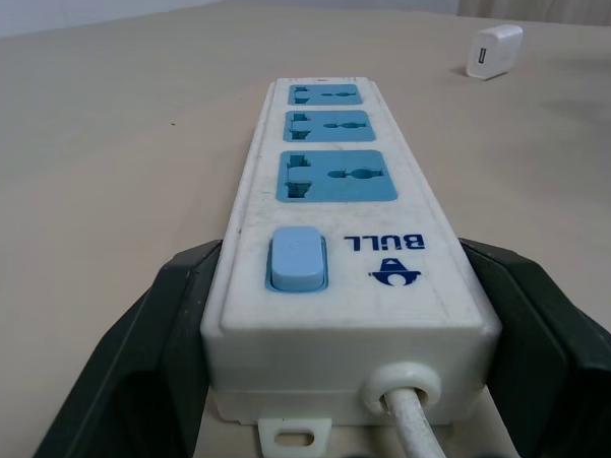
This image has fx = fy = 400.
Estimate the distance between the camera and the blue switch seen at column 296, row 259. about 8cm
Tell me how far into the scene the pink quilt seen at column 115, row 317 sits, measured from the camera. not found
